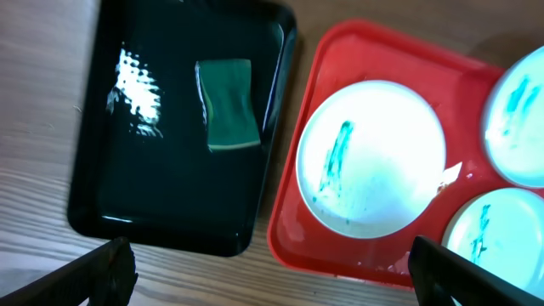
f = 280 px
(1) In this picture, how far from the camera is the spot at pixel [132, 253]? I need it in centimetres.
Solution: 9.5 centimetres from the camera.
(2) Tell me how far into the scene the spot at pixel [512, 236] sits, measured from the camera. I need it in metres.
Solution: Maybe 0.377 metres.
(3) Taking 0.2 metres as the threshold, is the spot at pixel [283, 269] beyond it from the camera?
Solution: yes
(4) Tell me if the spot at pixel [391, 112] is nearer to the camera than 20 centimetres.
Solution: no
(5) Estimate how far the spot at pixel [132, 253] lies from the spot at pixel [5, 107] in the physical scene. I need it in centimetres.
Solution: It comes to 30.3 centimetres.
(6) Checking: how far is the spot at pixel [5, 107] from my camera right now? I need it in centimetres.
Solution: 28.0 centimetres from the camera.
